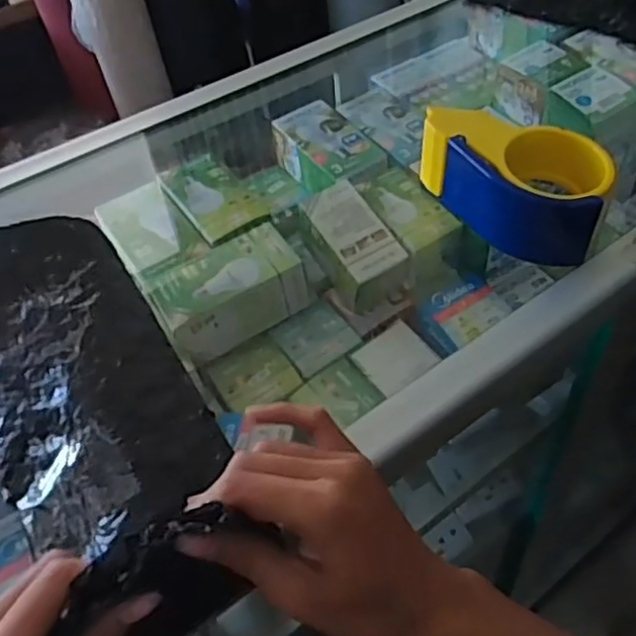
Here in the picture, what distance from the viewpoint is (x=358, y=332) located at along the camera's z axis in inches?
24.23

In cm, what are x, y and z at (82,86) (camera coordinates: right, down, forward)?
(-52.3, -52.4, 154.8)

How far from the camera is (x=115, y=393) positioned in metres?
0.360

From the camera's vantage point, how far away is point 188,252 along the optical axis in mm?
604

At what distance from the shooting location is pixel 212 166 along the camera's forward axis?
66.1 cm

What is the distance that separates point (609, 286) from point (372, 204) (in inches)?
9.43

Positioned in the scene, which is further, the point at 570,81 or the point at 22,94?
the point at 22,94

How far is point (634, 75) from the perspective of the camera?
0.612 meters

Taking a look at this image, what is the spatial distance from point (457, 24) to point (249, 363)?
1.549ft

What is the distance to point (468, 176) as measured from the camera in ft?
1.510

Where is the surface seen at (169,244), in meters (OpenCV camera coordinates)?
(-0.129, -0.068, 0.615)

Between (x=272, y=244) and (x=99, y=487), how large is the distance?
29.6cm

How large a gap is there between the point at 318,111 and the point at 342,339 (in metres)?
0.257

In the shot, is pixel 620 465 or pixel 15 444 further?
pixel 620 465

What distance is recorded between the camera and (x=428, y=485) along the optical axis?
873 millimetres

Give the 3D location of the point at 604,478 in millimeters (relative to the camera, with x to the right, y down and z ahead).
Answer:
(541, 299, 1280)

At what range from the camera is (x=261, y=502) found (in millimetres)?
289

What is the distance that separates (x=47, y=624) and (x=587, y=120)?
54.6 cm

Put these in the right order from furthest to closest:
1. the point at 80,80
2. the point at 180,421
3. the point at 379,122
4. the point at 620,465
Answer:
1. the point at 80,80
2. the point at 620,465
3. the point at 379,122
4. the point at 180,421

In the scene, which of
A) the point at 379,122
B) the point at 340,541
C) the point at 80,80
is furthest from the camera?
the point at 80,80

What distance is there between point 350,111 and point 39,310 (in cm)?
42.7

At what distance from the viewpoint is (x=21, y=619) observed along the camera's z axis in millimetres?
275

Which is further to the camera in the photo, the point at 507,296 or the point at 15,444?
the point at 507,296
